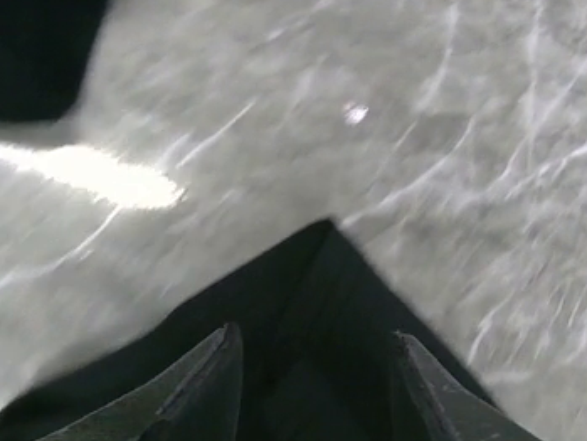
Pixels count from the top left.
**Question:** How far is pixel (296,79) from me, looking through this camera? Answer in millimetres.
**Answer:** 216 millimetres

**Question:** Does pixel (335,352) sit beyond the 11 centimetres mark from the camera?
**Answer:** yes

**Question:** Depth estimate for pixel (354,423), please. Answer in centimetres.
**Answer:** 20.6 centimetres

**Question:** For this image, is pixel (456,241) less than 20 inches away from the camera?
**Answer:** yes

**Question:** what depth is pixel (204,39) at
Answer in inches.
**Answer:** 8.3 inches

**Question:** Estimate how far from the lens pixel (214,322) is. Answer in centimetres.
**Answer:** 20.5 centimetres

